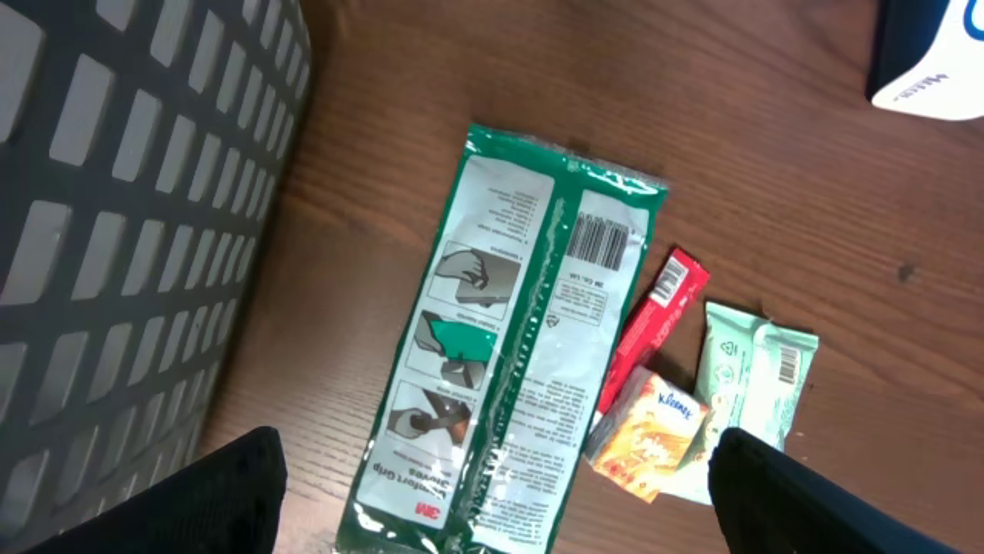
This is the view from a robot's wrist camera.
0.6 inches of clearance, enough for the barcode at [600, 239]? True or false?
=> False
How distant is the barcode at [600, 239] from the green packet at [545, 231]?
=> Straight line: 1.4 inches.
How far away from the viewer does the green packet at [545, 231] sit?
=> Looks like 12.8 inches.
